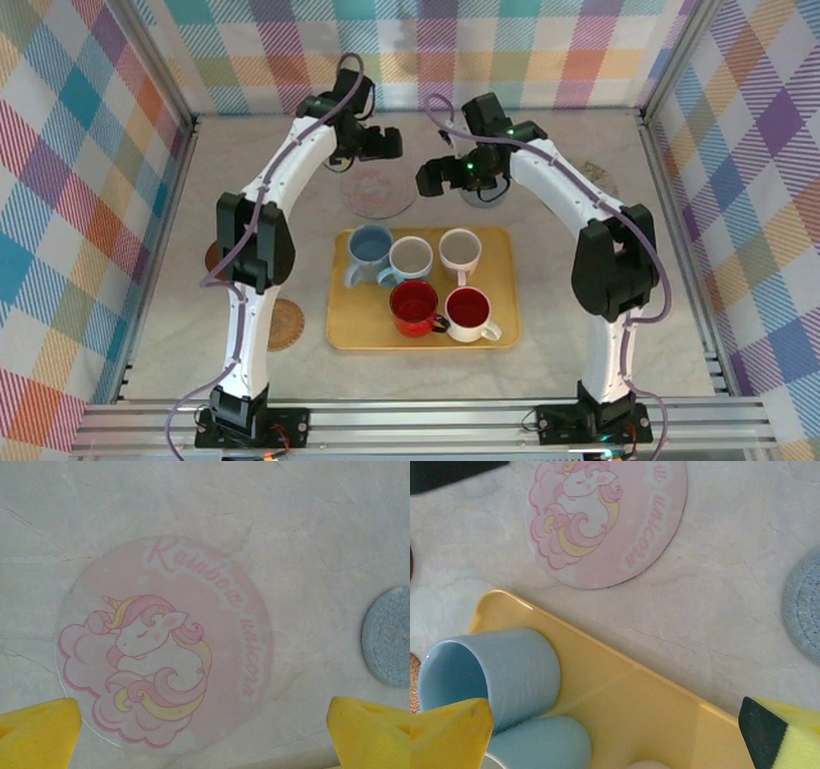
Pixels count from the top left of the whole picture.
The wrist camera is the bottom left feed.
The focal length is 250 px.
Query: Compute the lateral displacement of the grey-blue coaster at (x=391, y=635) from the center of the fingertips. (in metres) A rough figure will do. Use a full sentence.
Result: Measured sideways from the fingers, the position of the grey-blue coaster at (x=391, y=635) is 0.19 meters right.
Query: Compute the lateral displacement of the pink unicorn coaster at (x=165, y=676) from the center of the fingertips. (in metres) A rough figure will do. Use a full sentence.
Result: Measured sideways from the fingers, the position of the pink unicorn coaster at (x=165, y=676) is 0.03 meters left.
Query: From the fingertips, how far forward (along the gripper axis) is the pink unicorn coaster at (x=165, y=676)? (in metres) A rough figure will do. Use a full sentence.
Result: The approach depth from the fingertips to the pink unicorn coaster at (x=165, y=676) is about 0.10 meters.
